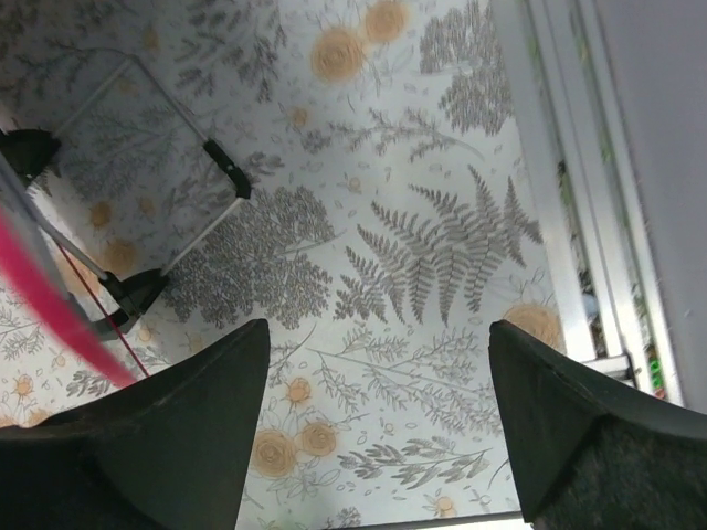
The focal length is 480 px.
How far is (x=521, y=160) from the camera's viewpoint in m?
0.317

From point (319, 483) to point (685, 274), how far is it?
0.311m

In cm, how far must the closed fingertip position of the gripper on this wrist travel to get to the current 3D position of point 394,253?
19.6

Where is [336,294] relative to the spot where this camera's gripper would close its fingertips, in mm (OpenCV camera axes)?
(-20, 3, 206)

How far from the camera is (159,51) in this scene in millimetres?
386

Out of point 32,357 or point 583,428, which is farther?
point 32,357

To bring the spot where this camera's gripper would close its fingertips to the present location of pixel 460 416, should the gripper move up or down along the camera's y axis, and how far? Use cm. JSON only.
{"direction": "down", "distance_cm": 8.8}

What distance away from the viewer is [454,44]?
1.067 feet

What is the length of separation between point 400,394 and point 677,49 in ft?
1.043

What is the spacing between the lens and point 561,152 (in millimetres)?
327

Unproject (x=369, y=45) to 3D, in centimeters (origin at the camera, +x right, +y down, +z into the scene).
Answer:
(1.2, -15.6, 34.1)

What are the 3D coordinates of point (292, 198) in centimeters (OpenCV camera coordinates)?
(-4.5, -5.0, 36.1)

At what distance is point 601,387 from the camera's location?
87 mm

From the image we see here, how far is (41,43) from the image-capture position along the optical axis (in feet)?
1.361

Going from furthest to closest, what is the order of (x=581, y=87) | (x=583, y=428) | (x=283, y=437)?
(x=283, y=437)
(x=581, y=87)
(x=583, y=428)

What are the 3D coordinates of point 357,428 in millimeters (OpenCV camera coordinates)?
(3, 122, 354)

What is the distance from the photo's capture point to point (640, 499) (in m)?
0.060

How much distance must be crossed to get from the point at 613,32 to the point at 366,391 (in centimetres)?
32.2

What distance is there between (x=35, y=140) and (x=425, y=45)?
311 millimetres

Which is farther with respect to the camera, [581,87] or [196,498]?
[581,87]

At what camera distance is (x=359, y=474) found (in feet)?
1.166

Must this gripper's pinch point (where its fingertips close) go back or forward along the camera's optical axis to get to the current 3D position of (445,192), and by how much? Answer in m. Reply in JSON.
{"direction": "forward", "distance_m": 0.182}

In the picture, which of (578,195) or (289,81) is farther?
(289,81)

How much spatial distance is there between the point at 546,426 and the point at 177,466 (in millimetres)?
70

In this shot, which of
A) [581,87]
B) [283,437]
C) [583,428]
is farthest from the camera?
[283,437]

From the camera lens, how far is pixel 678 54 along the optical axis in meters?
0.328

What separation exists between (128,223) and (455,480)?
0.324m
